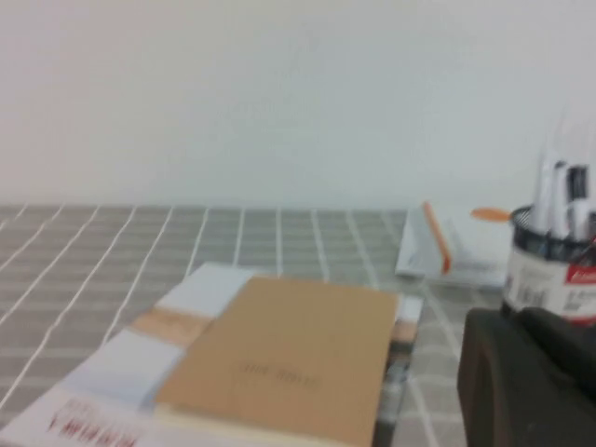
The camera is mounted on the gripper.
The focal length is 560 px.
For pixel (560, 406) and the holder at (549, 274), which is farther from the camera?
The holder at (549, 274)
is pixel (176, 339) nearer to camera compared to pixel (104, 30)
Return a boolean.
True
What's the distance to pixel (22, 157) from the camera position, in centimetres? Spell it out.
Seventy-six centimetres
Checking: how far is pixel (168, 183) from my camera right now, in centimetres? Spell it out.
Seventy-seven centimetres
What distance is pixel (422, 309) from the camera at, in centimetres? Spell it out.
Fifty-one centimetres
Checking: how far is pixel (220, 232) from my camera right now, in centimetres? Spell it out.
Sixty-nine centimetres
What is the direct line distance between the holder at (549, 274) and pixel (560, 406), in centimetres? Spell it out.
Forty-one centimetres
